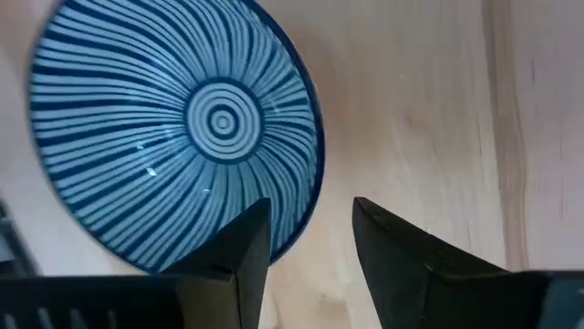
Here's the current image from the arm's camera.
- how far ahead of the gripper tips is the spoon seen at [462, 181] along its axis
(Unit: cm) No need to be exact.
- The camera can't see the spoon from here.
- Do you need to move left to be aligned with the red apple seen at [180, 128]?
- I can't see the red apple here.
